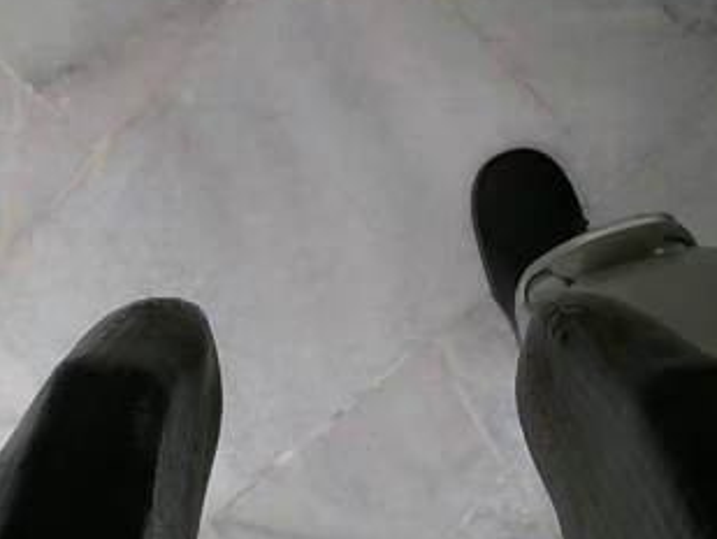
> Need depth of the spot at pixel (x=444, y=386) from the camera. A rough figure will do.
67 cm or so.
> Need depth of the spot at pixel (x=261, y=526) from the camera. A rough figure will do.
69 cm or so.
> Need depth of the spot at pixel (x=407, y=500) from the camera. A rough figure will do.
68 cm or so.
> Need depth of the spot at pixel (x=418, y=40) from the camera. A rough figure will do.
65 cm or so.
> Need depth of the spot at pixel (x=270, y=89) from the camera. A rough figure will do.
66 cm or so.
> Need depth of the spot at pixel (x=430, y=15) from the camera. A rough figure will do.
64 cm or so.
